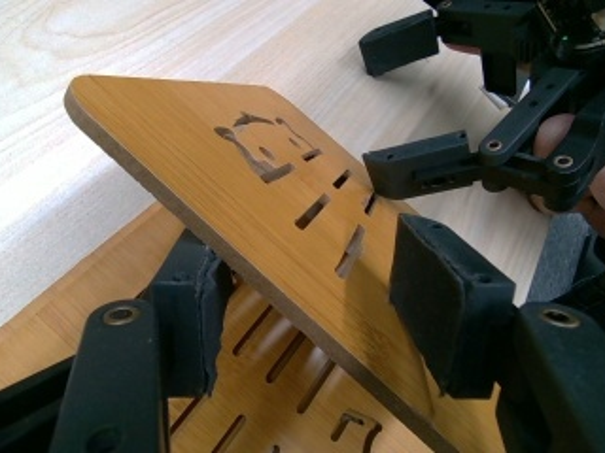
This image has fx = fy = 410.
**Which is nearer to the camera, would you say: point (252, 199) or point (95, 255)?**
point (252, 199)

**If I'm looking through this camera, how far away is point (475, 346), in m? Number only.**
0.077

**Work out how far point (282, 236) is from the camera's viewpoint. Measure in m. Number only.**
0.093

**Can you estimate how far point (282, 236) is from point (252, 199), in m? Number only.**
0.012

**What is the Euclidean distance between point (439, 287) and point (95, 255), in m? Number only.**
0.121

**Which has the larger depth value, point (430, 201) or point (447, 153)?**
point (430, 201)

**Tell me the distance from the viewpoint to point (439, 287). Measure in m. Number only.**
0.083

